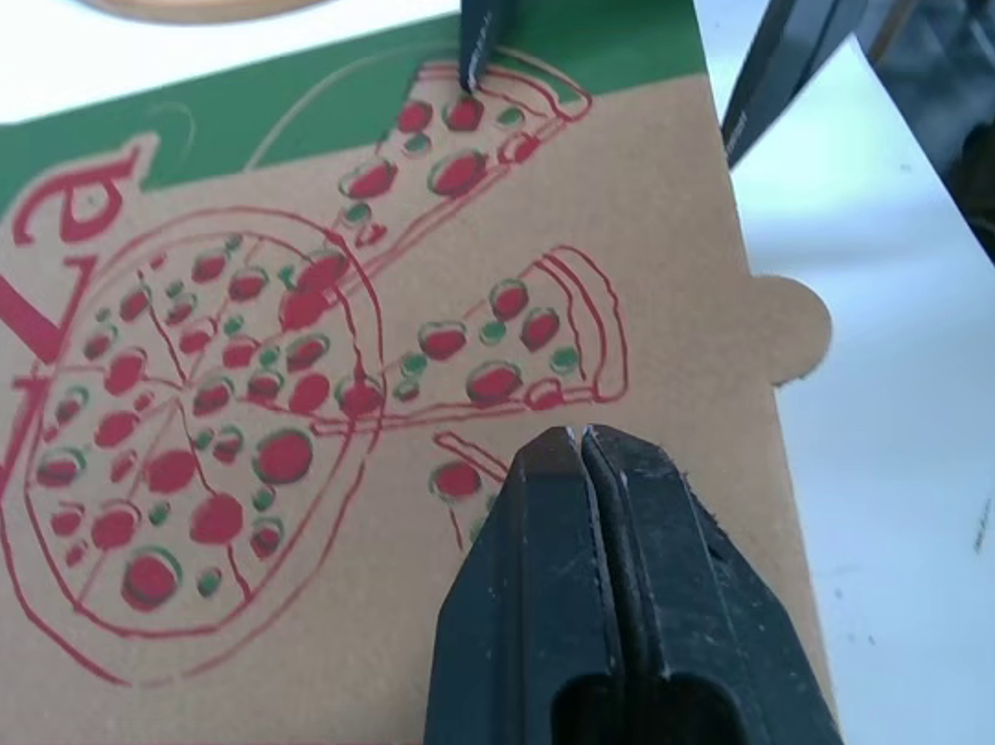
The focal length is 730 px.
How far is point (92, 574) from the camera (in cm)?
12.0
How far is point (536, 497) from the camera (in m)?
0.079
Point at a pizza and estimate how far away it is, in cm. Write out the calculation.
Pixel: (181, 499)
Edges: (99, 670), (296, 218)
Span in pixels = √((296 − 99)² + (670 − 218)²) = 493 px
Actual span ≈ 9.1 cm
Distance = focal length × actual span ÷ span in pixels = 730 × 9.1 ÷ 493 = 13.5 cm
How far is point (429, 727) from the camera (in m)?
0.058
